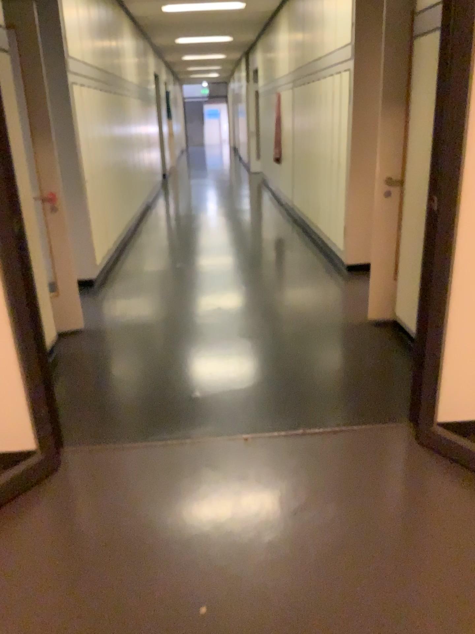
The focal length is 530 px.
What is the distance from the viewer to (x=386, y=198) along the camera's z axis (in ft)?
12.3

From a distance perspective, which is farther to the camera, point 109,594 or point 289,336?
point 289,336

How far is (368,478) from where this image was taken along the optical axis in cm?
227

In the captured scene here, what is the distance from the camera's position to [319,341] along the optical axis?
364 cm

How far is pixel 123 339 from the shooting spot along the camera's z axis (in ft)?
12.4

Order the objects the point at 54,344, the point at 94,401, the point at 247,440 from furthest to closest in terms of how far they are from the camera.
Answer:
the point at 54,344
the point at 94,401
the point at 247,440

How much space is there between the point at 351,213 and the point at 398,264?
1.41 meters

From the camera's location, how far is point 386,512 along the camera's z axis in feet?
6.79

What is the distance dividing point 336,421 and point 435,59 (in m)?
1.91

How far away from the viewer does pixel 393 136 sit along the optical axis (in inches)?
140

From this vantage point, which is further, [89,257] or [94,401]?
[89,257]

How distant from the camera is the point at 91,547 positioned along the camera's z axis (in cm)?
197

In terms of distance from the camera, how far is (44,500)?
2221mm

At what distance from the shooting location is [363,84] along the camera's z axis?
14.8 ft

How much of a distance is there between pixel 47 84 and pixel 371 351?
107 inches

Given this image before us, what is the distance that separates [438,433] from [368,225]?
8.94 feet

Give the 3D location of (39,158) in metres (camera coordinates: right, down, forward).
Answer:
(-1.30, -1.00, 3.52)

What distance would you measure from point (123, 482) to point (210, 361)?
3.99ft

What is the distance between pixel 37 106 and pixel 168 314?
5.66ft

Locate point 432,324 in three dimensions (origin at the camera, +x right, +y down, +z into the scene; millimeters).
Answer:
(820, 60, 2227)

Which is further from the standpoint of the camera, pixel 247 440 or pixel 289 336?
pixel 289 336

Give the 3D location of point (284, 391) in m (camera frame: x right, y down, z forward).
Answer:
(0.27, 0.46, 3.02)

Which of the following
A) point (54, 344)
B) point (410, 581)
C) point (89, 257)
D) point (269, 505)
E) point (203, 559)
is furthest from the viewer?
point (89, 257)
